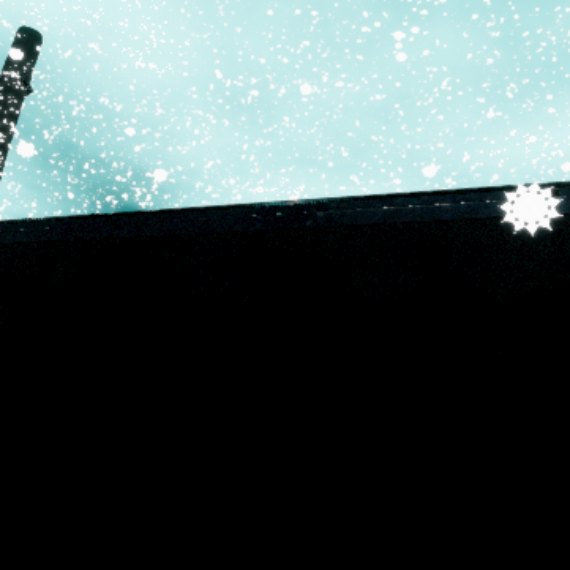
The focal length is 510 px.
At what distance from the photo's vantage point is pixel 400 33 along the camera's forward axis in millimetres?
7834

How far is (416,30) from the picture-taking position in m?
7.76

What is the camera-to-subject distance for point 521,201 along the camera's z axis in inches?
53.6

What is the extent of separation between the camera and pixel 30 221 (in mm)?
4674

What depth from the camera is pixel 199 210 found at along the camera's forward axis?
4.09m

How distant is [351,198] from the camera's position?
3.63 m
